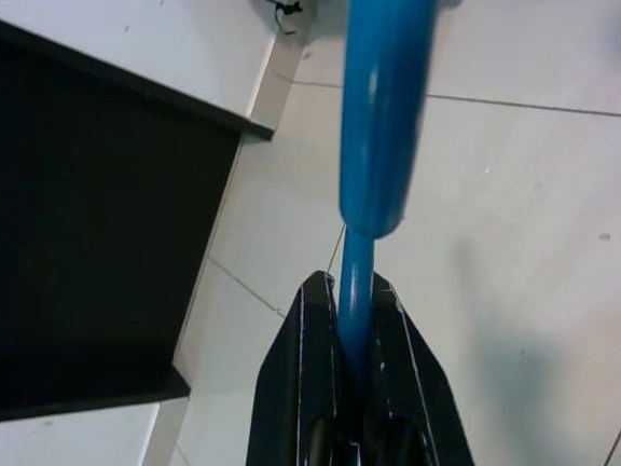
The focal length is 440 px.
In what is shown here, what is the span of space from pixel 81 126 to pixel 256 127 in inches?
15.06

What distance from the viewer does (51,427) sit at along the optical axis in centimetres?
100.0

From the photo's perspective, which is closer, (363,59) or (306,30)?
(363,59)

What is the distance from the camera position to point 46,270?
915 mm

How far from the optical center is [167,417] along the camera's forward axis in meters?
1.162

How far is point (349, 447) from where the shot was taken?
2.96 inches

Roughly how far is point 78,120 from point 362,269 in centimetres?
95.2

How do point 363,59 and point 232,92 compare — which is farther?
point 232,92

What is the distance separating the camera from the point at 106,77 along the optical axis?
85.5cm

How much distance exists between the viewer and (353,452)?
0.077 meters

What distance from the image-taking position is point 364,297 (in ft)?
0.259

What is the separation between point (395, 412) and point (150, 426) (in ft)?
4.188

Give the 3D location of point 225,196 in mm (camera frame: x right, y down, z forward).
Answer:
(-228, -98, 1185)

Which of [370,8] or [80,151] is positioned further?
[80,151]

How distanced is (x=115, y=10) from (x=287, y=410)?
96.6cm

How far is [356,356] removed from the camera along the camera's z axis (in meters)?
0.079

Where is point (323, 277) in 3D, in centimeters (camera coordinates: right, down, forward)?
(0.3, 1.0, 9.7)
